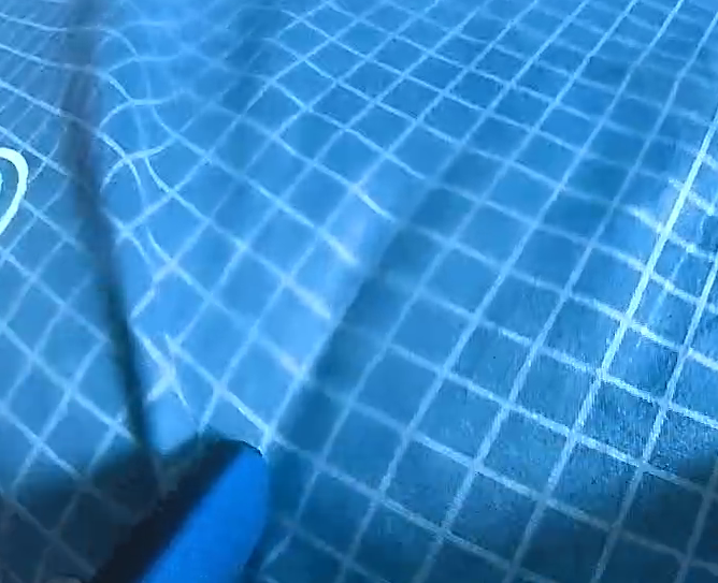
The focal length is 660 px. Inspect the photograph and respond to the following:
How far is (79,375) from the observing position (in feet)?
0.44

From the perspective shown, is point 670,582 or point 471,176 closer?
point 670,582

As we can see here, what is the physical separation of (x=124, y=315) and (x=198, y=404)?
2.8 cm

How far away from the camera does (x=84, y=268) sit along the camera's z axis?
14.8cm

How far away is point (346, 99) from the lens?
169 mm

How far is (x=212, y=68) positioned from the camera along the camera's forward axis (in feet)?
0.59

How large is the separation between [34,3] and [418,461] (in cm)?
22.8

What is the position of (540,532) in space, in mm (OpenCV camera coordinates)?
(30, 42, 107)

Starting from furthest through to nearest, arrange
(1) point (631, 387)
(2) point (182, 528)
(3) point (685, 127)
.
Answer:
(3) point (685, 127) → (1) point (631, 387) → (2) point (182, 528)

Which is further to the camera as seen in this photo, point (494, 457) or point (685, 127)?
point (685, 127)

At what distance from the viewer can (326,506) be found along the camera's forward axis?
0.378 feet

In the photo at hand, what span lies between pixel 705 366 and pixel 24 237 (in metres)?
0.16

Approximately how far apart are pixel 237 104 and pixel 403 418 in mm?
97

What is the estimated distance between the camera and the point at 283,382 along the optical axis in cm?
12.9

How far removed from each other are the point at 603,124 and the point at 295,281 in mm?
86

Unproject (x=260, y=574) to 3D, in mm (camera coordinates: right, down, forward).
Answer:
(-20, 50, 110)

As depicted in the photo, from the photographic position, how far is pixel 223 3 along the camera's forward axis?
0.654ft

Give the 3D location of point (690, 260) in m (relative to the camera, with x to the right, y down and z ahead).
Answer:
(0.071, -0.007, 0.131)

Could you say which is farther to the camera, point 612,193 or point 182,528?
point 612,193

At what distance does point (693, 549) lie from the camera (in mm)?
100

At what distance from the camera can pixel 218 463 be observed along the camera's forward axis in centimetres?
10.7

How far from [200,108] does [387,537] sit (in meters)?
0.12

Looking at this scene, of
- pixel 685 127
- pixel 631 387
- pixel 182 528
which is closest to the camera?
pixel 182 528
